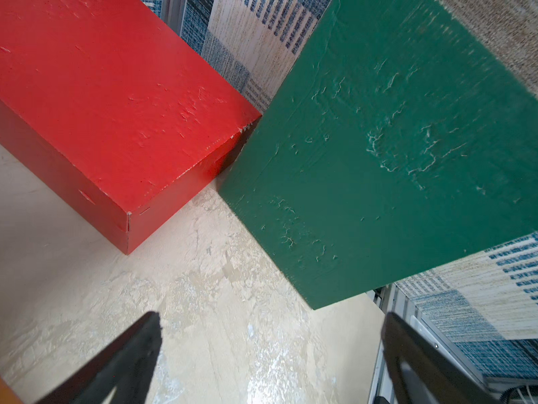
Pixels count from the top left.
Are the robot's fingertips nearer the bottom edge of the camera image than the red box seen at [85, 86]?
yes
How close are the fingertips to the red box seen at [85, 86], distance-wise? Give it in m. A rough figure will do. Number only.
0.29
